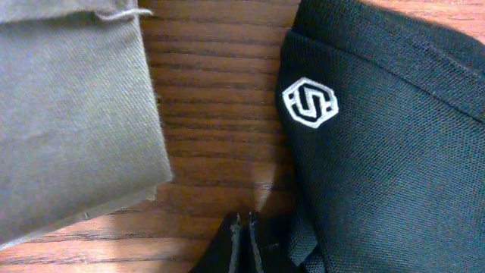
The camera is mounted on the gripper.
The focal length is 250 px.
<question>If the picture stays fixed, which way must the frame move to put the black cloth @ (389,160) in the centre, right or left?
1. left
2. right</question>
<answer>2</answer>
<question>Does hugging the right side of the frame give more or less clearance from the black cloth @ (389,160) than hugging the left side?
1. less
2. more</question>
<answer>1</answer>
